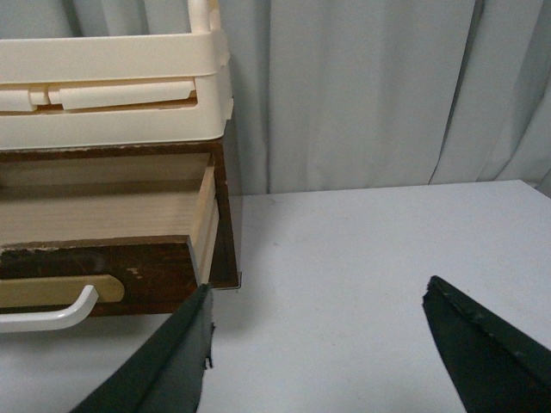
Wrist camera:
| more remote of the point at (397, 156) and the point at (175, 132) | point at (397, 156) |
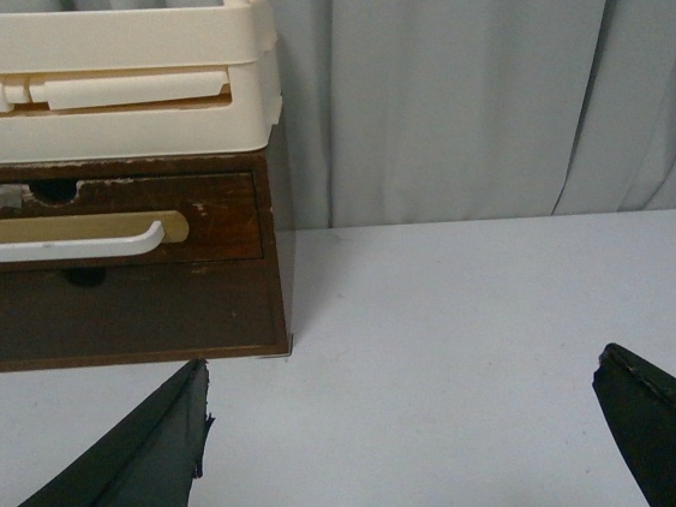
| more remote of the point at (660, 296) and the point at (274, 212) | point at (660, 296) |
